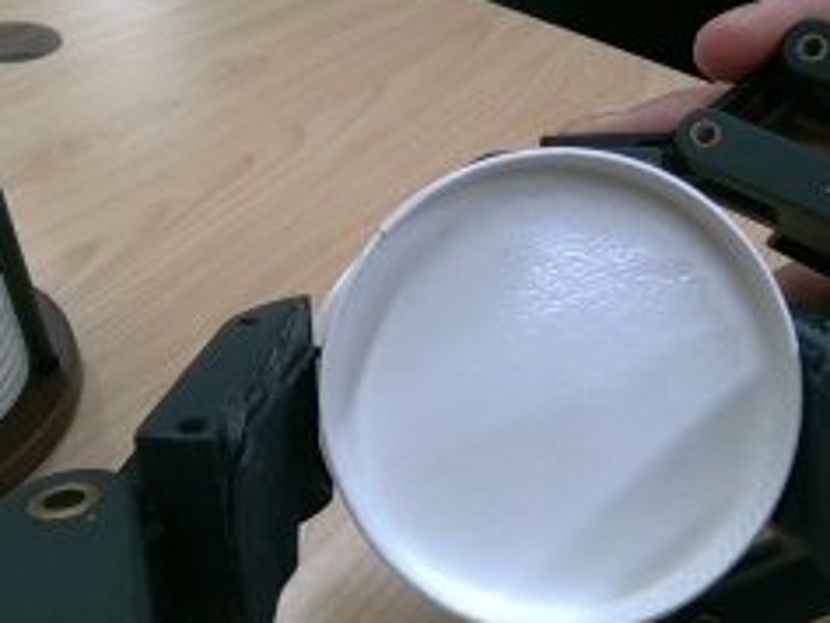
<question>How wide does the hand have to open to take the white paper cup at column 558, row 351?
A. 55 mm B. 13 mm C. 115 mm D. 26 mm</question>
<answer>A. 55 mm</answer>
